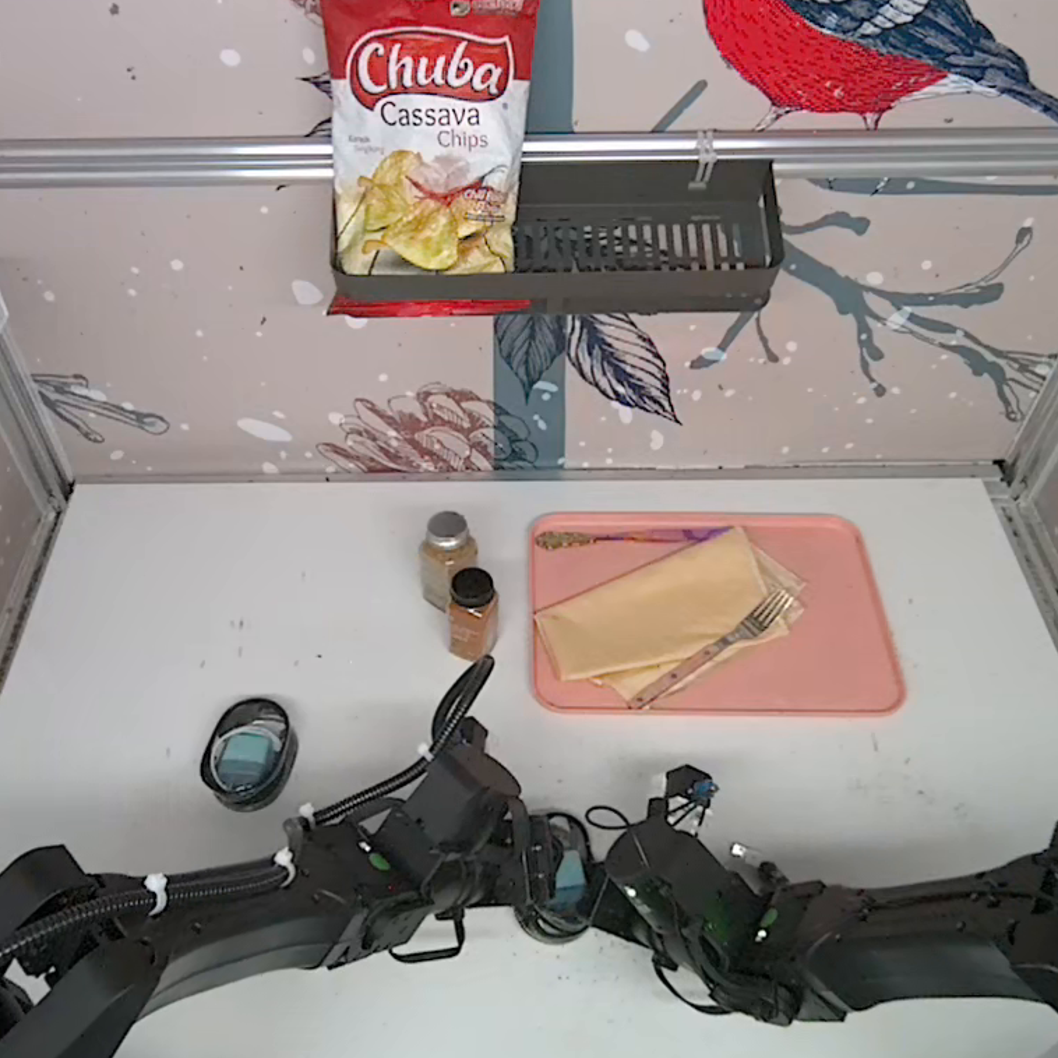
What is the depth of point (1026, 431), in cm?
121.6
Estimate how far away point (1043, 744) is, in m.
0.993
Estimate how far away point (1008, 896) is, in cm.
52.0
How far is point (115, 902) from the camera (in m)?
0.490
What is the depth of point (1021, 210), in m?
1.011
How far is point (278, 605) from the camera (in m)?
1.108
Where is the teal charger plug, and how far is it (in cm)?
(244, 760), 95.7 cm
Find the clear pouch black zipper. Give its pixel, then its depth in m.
(249, 753), 0.962 m
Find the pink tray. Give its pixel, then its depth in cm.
(634, 612), 109.2 cm
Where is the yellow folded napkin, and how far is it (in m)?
(638, 612), 1.092 m
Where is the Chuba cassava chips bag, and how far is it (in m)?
(427, 106), 0.839 m
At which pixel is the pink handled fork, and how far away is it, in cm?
(769, 612), 107.6 cm
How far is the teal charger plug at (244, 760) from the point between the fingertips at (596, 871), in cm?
34.2
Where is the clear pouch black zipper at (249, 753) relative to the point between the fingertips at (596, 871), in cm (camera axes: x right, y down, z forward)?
-32.4, -9.6, 5.5
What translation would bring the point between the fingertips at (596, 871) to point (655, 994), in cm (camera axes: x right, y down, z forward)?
4.2, 8.4, -6.1
